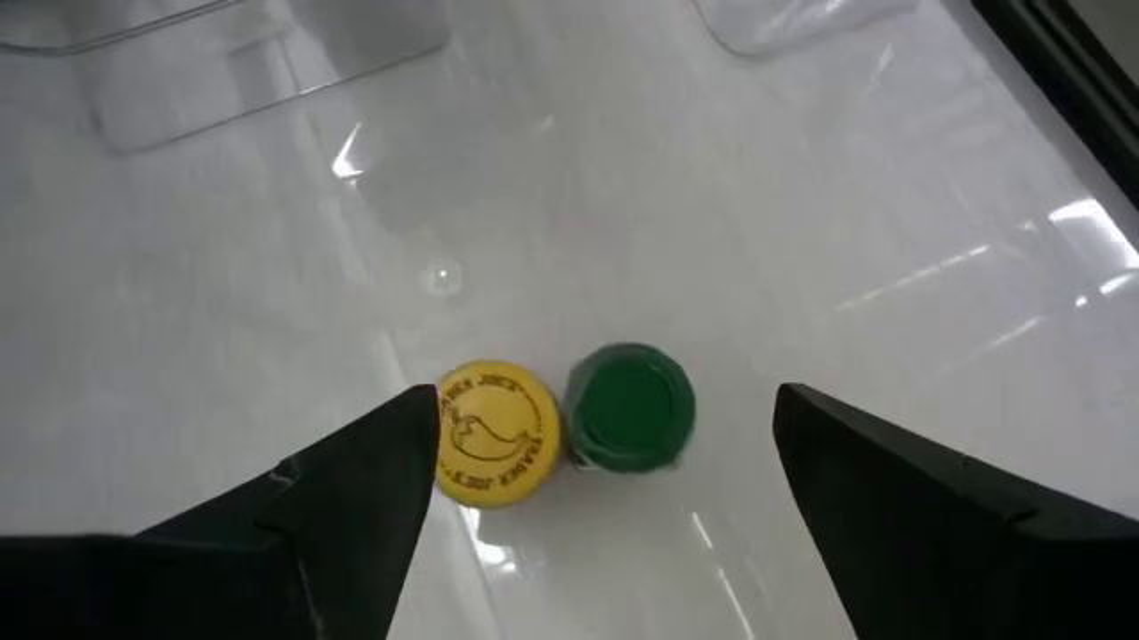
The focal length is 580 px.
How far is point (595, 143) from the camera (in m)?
0.344
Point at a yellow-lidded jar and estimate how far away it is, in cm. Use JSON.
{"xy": [495, 432], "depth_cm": 19.4}
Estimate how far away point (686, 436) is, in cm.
19.3
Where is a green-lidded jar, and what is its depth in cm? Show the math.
Position in the image: (630, 409)
Edges: (561, 408), (694, 408)
Apparent size = 694 - 561 = 133 px
Physical size ≈ 4.6 cm
Distance from the camera = focal length · physical size / apparent size = 580 · 4.6 / 133 = 20.1 cm
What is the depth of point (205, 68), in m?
0.363
